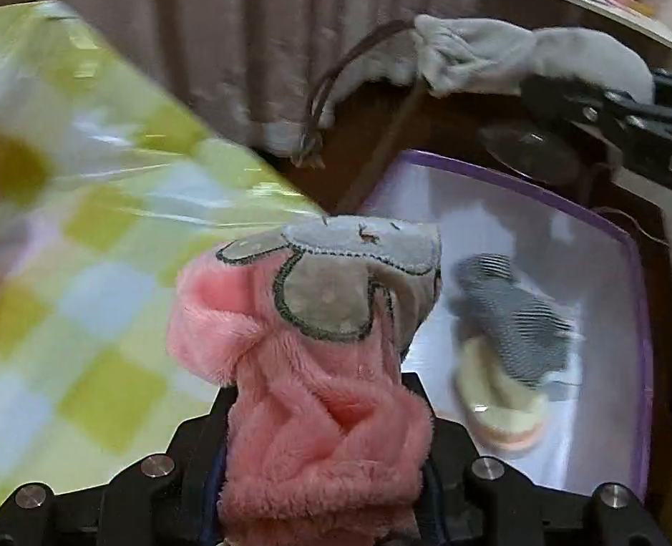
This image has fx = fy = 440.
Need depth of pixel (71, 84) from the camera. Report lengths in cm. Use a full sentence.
In this image, the depth of pixel (71, 84) is roughly 30.3 centimeters.
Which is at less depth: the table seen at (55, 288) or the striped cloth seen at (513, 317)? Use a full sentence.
The table seen at (55, 288) and the striped cloth seen at (513, 317) differ in depth, and the closer of them is the table.
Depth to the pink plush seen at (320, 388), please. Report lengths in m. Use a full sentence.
From where the picture was taken, the pink plush seen at (320, 388) is about 0.087 meters away.
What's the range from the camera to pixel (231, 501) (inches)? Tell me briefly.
Pixel (231, 501) is at a depth of 2.9 inches.
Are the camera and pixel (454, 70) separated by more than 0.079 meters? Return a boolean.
true
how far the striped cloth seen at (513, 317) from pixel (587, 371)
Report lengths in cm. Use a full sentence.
From the striped cloth seen at (513, 317) to pixel (587, 371) it is 10.1 centimeters.
